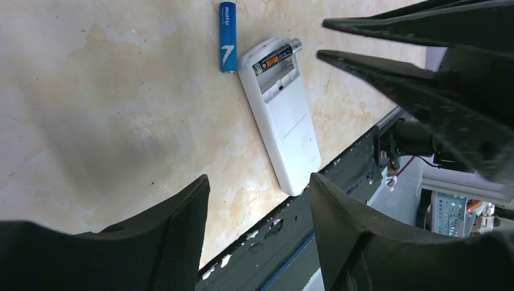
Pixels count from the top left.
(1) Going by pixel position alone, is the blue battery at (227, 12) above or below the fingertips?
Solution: In the picture, the blue battery at (227, 12) is above the fingertips.
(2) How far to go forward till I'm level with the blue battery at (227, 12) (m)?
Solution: 0.087 m ahead.
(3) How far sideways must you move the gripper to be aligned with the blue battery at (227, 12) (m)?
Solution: About 0.021 m left, I think.
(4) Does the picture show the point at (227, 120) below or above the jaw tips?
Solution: The point at (227, 120) appears above the jaw tips in the picture.
